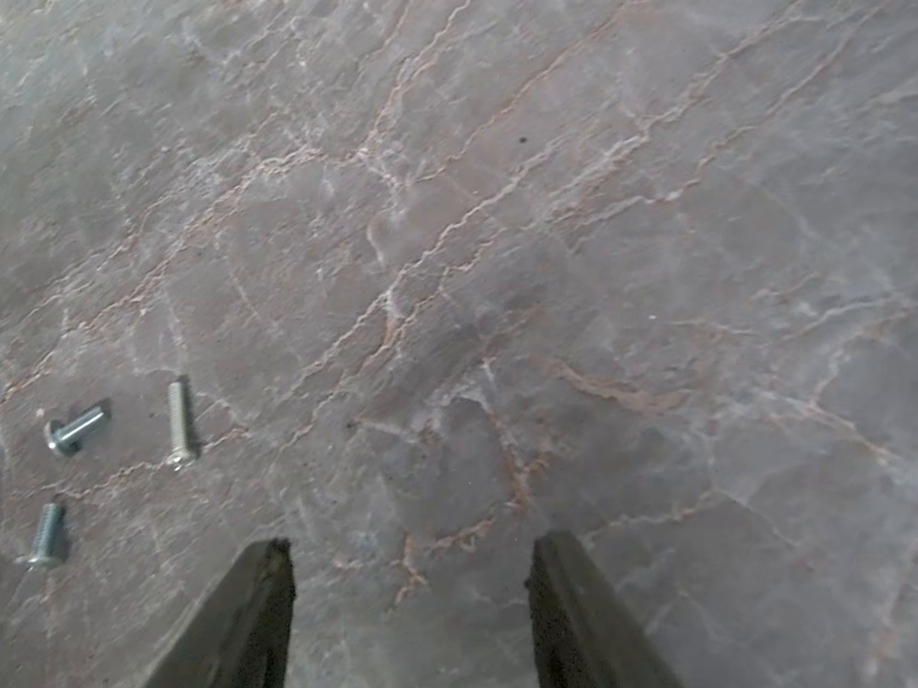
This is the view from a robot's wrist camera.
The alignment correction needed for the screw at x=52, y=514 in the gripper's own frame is 10.6 cm left and 4.9 cm down.
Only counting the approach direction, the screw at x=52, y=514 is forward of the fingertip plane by 5.5 cm.
